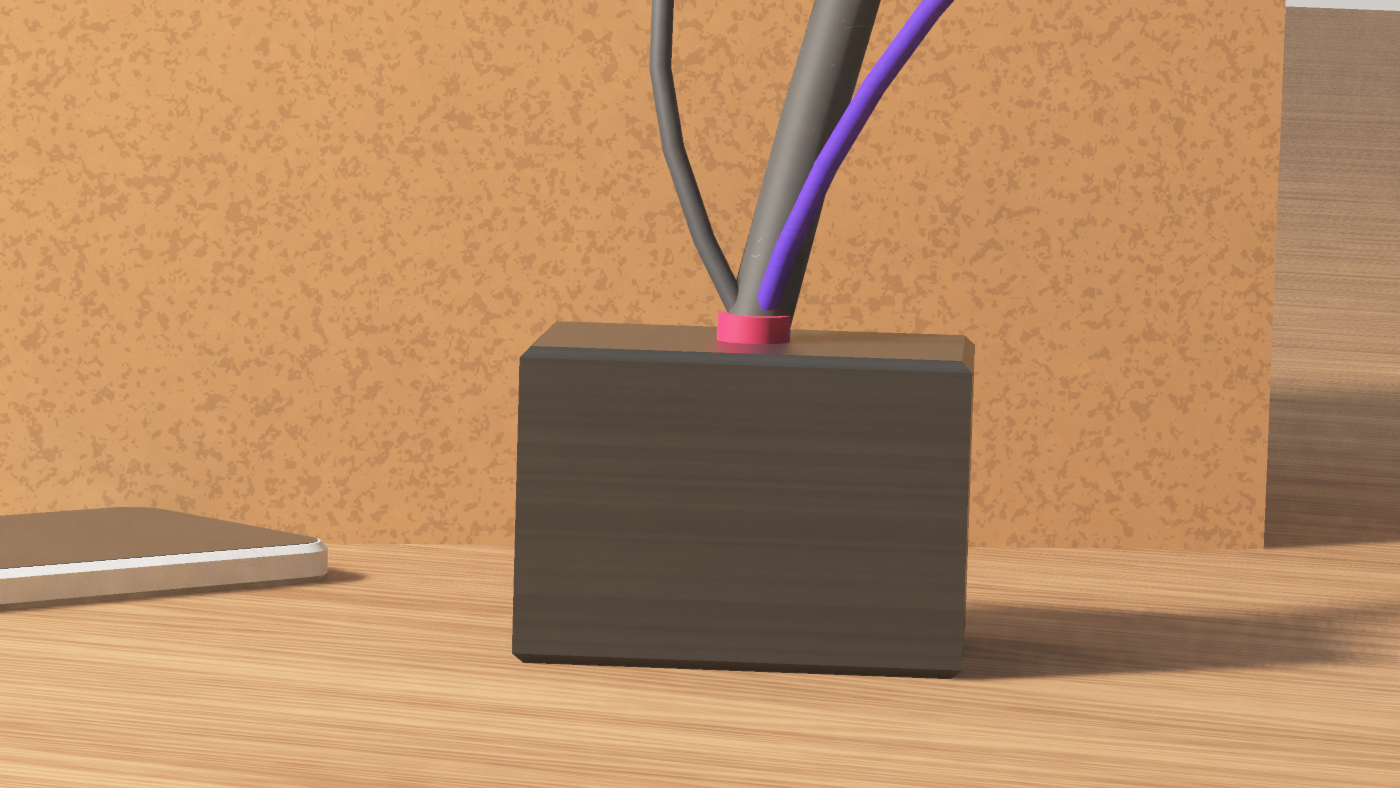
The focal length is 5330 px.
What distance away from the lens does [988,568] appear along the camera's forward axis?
3.756 ft

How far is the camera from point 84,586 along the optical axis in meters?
1.05

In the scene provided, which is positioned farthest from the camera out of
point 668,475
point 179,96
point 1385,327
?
point 1385,327

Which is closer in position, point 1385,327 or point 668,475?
point 668,475

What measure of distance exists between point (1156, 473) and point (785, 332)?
7.79 inches

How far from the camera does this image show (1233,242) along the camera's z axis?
1.18m

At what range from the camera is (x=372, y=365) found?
3.776 ft

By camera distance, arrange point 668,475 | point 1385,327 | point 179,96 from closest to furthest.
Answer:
point 668,475
point 179,96
point 1385,327

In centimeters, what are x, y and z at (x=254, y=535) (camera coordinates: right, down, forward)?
(-9.2, 2.9, 110.0)

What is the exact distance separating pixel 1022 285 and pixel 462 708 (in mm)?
273

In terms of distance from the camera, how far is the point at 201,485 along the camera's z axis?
1147mm

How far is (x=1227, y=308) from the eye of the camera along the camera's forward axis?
3.882ft

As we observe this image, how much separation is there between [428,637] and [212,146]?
16.3 cm

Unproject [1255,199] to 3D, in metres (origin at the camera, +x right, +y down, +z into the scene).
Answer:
(0.123, -0.043, 1.182)

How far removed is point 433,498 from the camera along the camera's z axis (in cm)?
115.6

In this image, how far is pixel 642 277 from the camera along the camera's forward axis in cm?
115.9

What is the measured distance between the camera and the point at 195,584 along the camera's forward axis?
1.07m

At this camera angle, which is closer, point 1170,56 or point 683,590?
point 683,590

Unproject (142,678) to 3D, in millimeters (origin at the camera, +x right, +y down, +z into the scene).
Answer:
(-101, 51, 962)

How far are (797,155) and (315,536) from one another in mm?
185

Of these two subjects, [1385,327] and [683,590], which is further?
[1385,327]

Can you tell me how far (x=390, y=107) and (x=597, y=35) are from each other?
48 mm

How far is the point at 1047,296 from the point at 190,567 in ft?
0.71
